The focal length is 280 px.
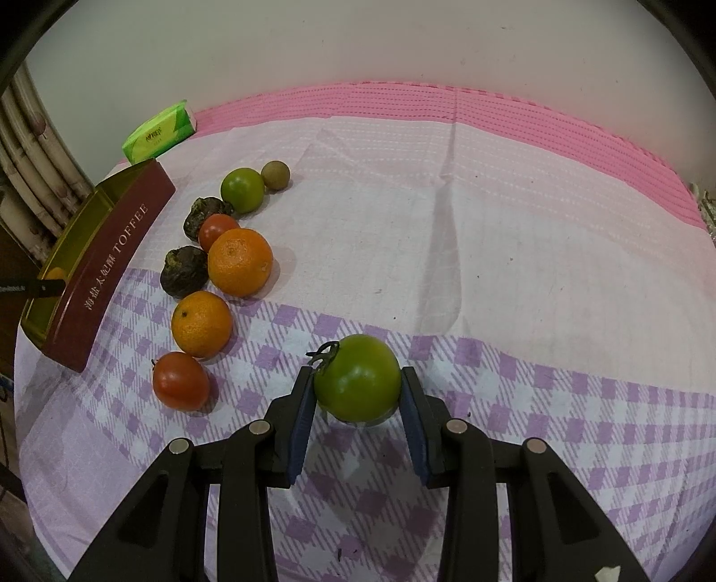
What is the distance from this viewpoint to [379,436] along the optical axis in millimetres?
114

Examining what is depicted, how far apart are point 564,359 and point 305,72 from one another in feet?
1.665

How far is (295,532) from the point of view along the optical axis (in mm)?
94

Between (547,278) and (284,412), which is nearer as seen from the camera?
(284,412)

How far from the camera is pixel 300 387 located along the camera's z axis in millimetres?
99

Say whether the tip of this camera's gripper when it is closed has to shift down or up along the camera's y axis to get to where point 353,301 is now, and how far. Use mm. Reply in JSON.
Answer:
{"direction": "up", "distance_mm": 37}

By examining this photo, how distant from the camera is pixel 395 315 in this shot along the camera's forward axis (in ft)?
0.469

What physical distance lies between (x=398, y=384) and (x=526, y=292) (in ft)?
0.315

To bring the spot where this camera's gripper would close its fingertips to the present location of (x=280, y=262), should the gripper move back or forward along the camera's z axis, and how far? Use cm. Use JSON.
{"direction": "forward", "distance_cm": 4.1}

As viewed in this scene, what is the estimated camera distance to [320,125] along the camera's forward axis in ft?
0.865

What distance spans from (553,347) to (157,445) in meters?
0.236

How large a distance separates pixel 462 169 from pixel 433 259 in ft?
0.336

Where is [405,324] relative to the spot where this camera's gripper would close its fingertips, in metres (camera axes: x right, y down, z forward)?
(0.024, -0.025, 0.011)

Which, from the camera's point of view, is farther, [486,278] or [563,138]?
[563,138]

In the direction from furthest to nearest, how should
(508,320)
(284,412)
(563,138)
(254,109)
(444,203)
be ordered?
(254,109), (563,138), (444,203), (508,320), (284,412)

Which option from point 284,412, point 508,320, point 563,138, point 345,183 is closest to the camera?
point 284,412

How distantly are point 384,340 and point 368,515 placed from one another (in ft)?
0.284

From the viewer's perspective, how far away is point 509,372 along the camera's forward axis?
0.385 ft

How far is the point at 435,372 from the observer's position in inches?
4.69

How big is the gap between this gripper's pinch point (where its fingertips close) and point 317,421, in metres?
0.029

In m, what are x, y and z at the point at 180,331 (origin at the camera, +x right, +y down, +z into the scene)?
(-0.094, 0.015, 0.124)

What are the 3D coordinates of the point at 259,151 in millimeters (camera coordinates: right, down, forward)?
(-105, -164, 253)

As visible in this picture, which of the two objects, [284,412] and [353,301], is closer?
[284,412]

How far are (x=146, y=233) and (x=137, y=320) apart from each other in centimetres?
11.3

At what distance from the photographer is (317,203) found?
7.64 inches

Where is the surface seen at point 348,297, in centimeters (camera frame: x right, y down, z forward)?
(-0.5, -0.3, 15.2)

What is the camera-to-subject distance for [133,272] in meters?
0.190
